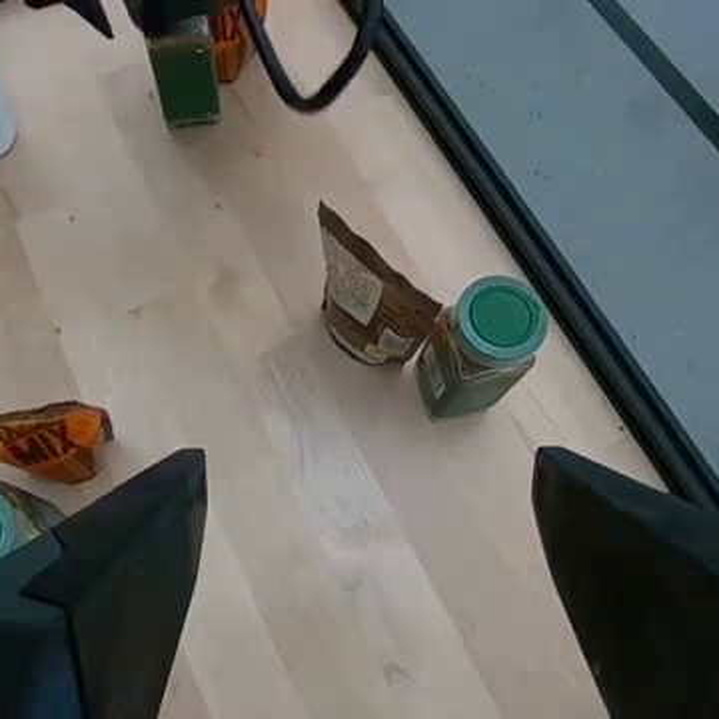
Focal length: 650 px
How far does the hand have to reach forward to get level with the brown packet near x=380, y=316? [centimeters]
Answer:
25.0 centimeters
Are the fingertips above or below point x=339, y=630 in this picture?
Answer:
above
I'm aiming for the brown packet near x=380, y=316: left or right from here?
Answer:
right
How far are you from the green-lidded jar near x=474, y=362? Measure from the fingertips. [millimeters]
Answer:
224 millimeters
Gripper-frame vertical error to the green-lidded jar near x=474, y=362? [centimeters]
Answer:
down 5.8 centimeters
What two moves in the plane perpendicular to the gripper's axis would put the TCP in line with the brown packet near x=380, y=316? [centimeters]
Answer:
right 3.0 centimeters, then down 4.8 centimeters
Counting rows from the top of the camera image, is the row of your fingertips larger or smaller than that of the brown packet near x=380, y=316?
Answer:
larger
